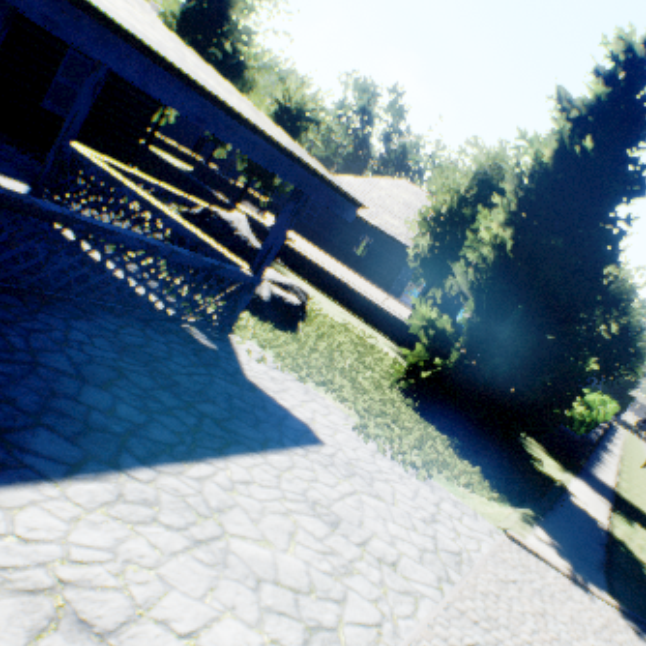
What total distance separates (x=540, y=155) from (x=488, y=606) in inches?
464

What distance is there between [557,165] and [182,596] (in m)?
12.8

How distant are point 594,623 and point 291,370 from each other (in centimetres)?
590

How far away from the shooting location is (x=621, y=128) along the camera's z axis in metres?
14.0

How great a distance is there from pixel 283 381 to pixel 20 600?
20.9 ft

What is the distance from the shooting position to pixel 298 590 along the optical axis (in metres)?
4.73

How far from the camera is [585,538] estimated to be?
1025cm

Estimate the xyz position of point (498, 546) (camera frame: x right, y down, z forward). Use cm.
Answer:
(236, 300, 785)

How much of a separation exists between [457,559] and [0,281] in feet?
19.7

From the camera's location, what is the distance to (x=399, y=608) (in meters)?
5.20

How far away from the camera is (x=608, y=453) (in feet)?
86.0

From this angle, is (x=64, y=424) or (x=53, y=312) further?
(x=53, y=312)

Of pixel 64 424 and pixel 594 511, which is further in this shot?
pixel 594 511

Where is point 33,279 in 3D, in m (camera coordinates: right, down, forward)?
(-3.09, -0.44, 7.44)

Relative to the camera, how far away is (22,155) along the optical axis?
15221 mm

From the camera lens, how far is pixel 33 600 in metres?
3.49

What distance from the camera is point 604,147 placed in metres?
13.2

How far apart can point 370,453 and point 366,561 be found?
306 centimetres

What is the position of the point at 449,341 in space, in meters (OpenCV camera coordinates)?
(3.04, 0.45, 14.29)

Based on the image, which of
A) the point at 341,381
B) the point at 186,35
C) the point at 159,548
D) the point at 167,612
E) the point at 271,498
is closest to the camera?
the point at 167,612

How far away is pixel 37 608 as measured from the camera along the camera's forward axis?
3449mm

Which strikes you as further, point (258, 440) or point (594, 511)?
point (594, 511)

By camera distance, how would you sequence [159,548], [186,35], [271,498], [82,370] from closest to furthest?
[159,548]
[271,498]
[82,370]
[186,35]
